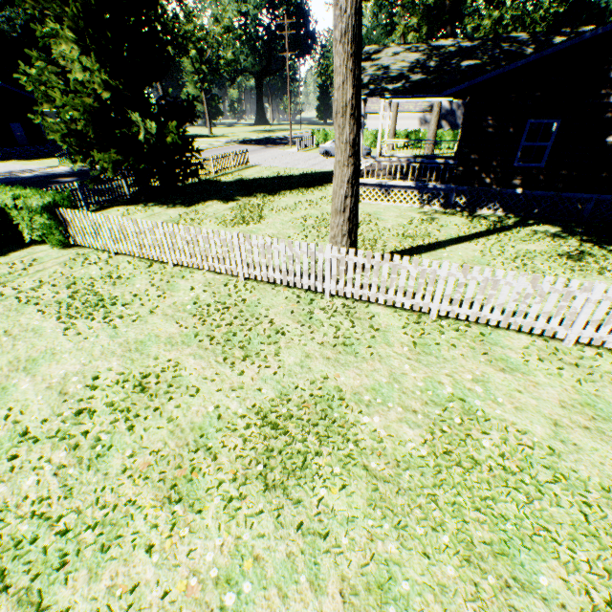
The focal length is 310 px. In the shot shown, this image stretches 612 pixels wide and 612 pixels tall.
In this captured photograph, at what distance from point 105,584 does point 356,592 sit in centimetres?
251

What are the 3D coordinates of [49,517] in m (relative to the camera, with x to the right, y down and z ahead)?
(-3.00, 2.48, 3.58)

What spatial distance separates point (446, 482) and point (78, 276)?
1028cm

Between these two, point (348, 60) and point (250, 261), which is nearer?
point (348, 60)

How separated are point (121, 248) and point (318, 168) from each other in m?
18.6

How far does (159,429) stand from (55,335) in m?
3.96

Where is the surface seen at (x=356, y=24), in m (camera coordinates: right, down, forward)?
(0.97, -5.43, 5.90)

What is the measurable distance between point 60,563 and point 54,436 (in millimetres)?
1886

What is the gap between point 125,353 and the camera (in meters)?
6.05

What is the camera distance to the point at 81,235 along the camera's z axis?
10.4 m

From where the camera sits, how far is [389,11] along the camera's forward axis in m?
71.9

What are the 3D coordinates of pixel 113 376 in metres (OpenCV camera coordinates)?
(-3.48, 1.27, 5.53)

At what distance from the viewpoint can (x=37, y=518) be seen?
142 inches

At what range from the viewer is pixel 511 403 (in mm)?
4891

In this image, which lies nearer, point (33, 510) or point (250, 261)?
point (33, 510)

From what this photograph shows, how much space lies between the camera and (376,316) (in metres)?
7.00

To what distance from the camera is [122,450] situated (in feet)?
14.1

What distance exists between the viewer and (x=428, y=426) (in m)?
4.53

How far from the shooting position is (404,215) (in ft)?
44.3

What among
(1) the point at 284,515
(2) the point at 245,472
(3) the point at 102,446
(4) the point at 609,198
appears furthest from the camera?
(4) the point at 609,198

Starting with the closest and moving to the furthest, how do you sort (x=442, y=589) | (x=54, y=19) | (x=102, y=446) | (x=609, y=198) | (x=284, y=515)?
(x=442, y=589), (x=284, y=515), (x=102, y=446), (x=609, y=198), (x=54, y=19)

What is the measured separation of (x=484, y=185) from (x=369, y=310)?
997 centimetres

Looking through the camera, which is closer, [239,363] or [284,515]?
[284,515]
